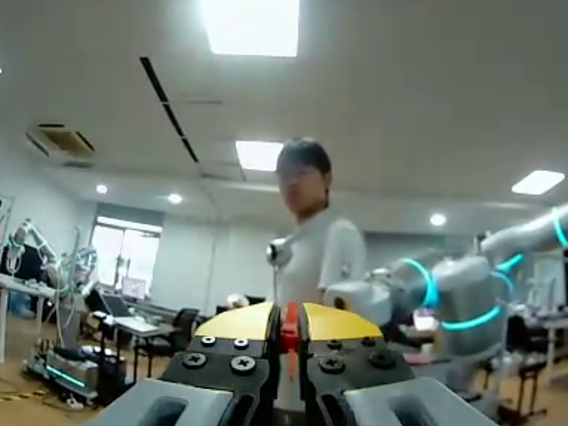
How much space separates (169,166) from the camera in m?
3.808

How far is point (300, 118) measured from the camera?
262.5 centimetres

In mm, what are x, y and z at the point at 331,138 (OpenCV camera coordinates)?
(451, -699, 2903)

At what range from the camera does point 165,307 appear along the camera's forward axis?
4813mm

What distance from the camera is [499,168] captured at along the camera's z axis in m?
3.122

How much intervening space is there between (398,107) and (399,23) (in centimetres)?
87.4

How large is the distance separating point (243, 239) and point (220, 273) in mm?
679

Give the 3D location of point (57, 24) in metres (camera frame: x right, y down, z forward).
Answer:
(-1.725, -1.312, 1.561)

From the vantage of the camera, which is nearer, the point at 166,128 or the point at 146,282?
the point at 166,128

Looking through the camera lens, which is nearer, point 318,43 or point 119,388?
point 318,43

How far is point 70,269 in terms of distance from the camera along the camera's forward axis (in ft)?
7.730

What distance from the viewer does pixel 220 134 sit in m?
2.980

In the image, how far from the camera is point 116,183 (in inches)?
165.19

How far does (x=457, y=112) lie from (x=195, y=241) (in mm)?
4259

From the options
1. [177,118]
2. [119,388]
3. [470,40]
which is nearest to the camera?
[470,40]

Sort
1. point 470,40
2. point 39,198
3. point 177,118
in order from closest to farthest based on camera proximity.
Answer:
point 470,40, point 177,118, point 39,198

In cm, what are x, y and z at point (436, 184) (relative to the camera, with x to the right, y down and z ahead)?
(194.1, -31.4, 366.3)

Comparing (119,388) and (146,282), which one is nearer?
(119,388)

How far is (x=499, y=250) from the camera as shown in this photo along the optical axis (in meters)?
0.701

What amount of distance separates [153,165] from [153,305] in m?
2.420

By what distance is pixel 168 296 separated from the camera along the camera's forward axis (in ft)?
15.948

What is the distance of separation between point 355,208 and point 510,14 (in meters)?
3.248

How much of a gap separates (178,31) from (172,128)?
4.208 feet
